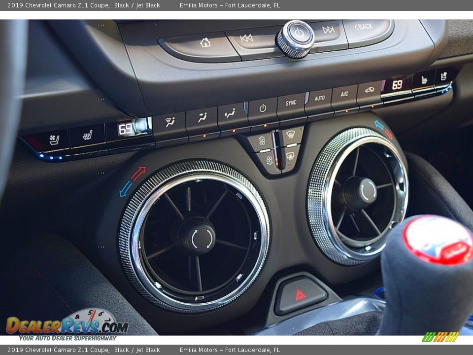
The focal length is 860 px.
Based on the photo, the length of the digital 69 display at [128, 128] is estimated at 3.1cm.
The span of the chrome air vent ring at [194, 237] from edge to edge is 11.5cm.
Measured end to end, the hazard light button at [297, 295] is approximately 3.8cm.
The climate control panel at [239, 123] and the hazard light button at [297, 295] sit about 14.9cm from each other.
